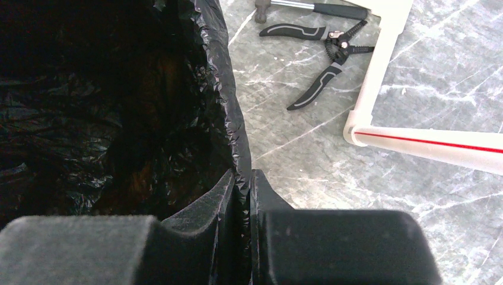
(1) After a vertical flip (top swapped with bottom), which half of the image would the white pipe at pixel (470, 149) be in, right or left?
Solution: right
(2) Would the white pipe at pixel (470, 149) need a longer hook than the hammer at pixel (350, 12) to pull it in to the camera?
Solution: no
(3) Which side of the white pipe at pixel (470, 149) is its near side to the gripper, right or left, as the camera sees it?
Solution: left
